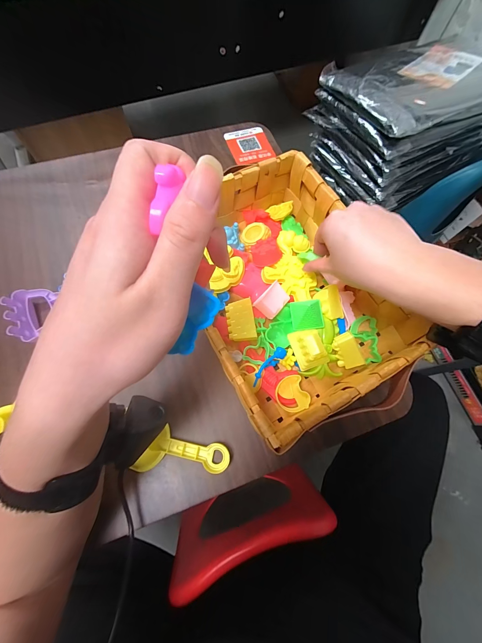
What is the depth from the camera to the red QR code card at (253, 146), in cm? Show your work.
Edge pixels: (230, 152), (269, 141)
Actual size across the line of sight ≈ 7.9 cm
Apparent size = √((269 − 230)² + (152 − 141)²) = 41 px
Focal length ≈ 250 px
Depth = focal length × actual size ÷ apparent size = 250 × 7.9 ÷ 41 = 48.2 cm
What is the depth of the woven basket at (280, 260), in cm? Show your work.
Edge pixels: (232, 170), (360, 413)
Actual size across the line of sight ≈ 37.2 cm
Apparent size = √((360 − 232)² + (413 − 170)²) = 275 px
Depth = focal length × actual size ÷ apparent size = 250 × 37.2 ÷ 275 = 33.8 cm
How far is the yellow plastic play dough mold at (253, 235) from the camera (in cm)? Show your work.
Edge pixels: (240, 240), (268, 226)
Actual size across the line of sight ≈ 4.7 cm
Apparent size = √((268 − 240)² + (240 − 226)²) = 31 px
Depth = focal length × actual size ÷ apparent size = 250 × 4.7 ÷ 31 = 37.9 cm
